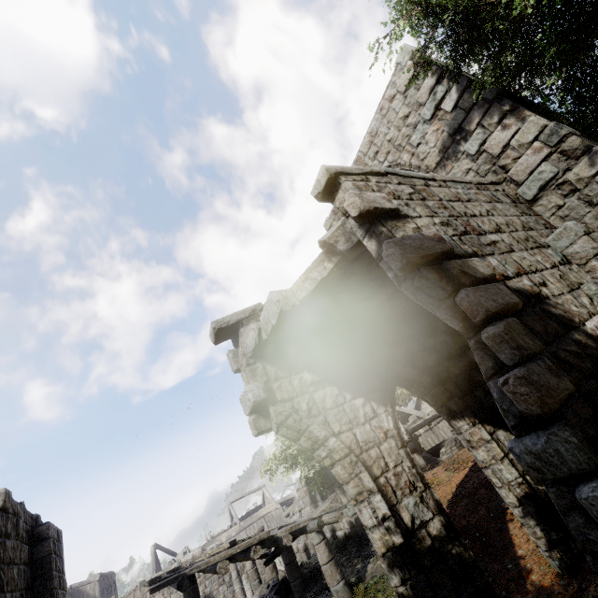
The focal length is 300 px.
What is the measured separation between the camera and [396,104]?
8570mm

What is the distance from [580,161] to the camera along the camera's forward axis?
18.1ft

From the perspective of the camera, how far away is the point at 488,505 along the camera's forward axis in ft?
25.7

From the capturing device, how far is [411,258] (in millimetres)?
3104

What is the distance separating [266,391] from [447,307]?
126 inches

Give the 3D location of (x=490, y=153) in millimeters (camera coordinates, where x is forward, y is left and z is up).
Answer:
(6723, -4296, 3267)

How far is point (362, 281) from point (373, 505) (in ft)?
11.3

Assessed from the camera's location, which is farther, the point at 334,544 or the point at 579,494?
the point at 334,544

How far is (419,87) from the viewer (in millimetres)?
7934

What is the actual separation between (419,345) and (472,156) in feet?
15.2

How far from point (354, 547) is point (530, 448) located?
12513 mm

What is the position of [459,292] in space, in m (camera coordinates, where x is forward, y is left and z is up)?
(3.06, -1.64, 0.06)

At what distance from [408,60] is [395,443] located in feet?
31.1

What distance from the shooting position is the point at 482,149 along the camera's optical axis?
6871mm

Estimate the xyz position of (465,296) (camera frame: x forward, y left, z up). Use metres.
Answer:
(3.00, -1.67, 0.02)

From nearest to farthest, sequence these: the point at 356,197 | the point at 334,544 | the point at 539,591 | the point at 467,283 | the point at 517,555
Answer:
the point at 467,283 → the point at 356,197 → the point at 539,591 → the point at 517,555 → the point at 334,544

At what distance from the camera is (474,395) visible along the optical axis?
6641 mm

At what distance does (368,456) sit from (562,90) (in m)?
8.24

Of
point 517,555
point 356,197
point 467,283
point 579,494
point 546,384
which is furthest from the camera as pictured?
point 517,555

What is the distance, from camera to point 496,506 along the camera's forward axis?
7.59m

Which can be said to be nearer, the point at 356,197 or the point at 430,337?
the point at 356,197

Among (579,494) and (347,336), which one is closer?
(579,494)

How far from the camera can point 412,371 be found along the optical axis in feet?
21.1
